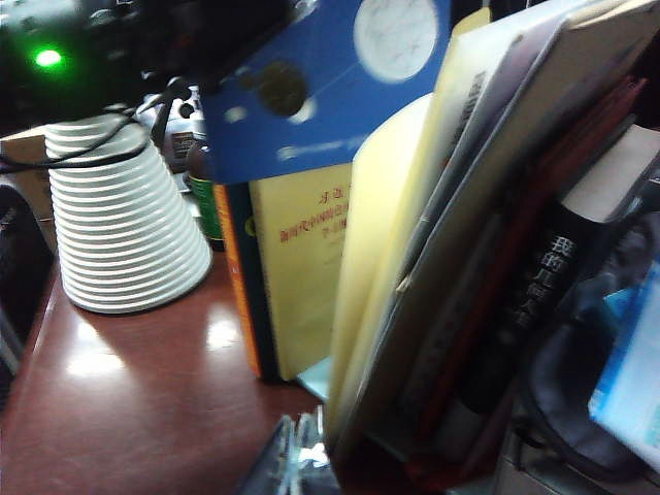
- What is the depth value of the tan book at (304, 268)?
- Around 38.6 cm.
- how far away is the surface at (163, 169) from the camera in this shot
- Around 52.1 cm.
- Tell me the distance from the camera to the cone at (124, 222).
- Around 48.8 cm.
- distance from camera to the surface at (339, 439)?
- Around 33.6 cm.
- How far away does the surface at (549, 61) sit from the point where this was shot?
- Around 13.9 cm.
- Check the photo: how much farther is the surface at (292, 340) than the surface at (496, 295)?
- Around 15.9 cm.
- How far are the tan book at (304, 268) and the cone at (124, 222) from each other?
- Around 22.3 cm.
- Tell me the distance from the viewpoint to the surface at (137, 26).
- Around 21.5 cm.
